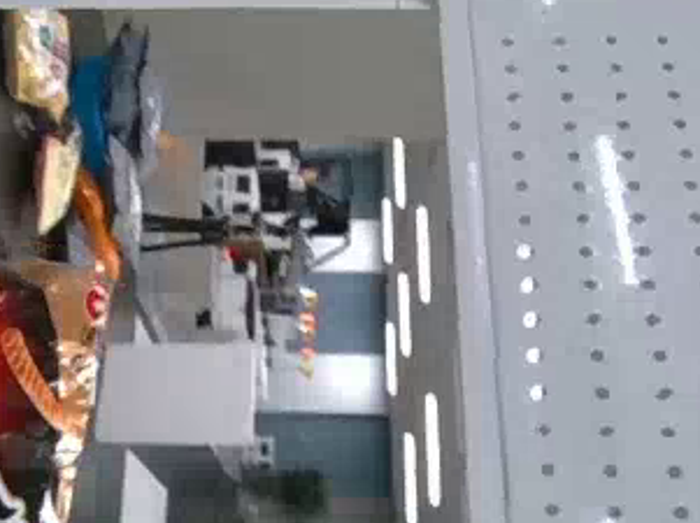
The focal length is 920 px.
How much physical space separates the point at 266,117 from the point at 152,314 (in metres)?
3.942

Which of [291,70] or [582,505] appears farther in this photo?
[291,70]

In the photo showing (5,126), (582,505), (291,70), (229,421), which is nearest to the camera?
(582,505)

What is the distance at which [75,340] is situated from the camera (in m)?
0.386

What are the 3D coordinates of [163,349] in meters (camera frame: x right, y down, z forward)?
(-1.076, 0.512, 5.223)

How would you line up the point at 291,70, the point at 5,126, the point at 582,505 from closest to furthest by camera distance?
the point at 582,505 → the point at 5,126 → the point at 291,70

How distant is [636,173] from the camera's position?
44.0cm

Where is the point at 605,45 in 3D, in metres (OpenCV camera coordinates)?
(0.123, -0.106, 0.466)

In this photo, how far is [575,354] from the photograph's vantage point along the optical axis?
40.5 cm

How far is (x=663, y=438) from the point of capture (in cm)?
39.5

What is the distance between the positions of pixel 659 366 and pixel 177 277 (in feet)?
20.667

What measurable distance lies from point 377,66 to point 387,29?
0.149 meters

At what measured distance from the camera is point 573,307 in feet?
1.357

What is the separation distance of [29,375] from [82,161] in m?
1.322

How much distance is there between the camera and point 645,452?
0.392 meters

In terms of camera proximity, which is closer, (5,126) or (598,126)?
(598,126)

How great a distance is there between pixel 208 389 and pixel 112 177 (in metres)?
3.595

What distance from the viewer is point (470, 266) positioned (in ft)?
1.369

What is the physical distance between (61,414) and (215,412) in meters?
4.779

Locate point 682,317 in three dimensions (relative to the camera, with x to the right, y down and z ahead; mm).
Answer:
(140, 24, 415)

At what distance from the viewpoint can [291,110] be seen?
247.1cm

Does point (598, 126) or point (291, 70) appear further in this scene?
point (291, 70)

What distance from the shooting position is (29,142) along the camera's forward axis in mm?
1367
